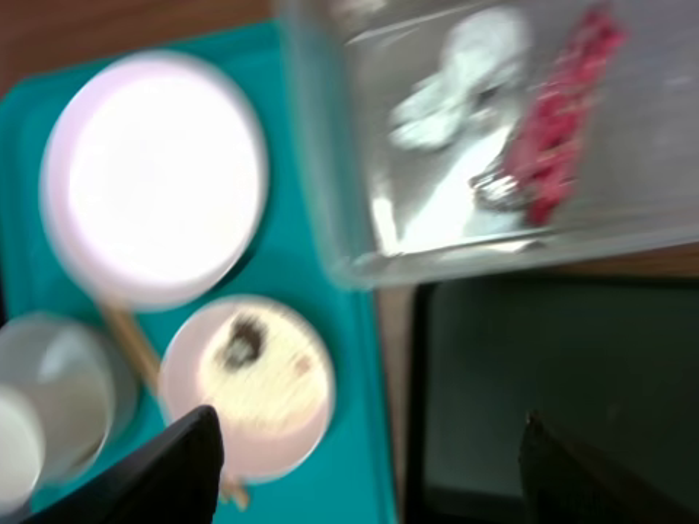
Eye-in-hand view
Range to the surface at (38, 235)? (in mm) Reply in plain English.
Estimated at 408 millimetres.
For this image, determine the depth of the surface at (656, 22). (in mm) Reply in plain English.
About 291 millimetres from the camera.
Tell me the distance from the viewpoint to the surface at (213, 310). (in mm) Reply in plain English.
Roughly 346 millimetres.
Is the surface at (89, 217) nearer the camera than the surface at (698, 438), or is it the reverse? Reply in plain English.
The surface at (698, 438) is nearer.
Guess how far the surface at (587, 358) is from the lens. (in mm) Reply in plain English.
Estimated at 307 millimetres.
camera to the surface at (466, 66) distance pls
(in mm) Reply in plain English.
Maybe 287 millimetres.
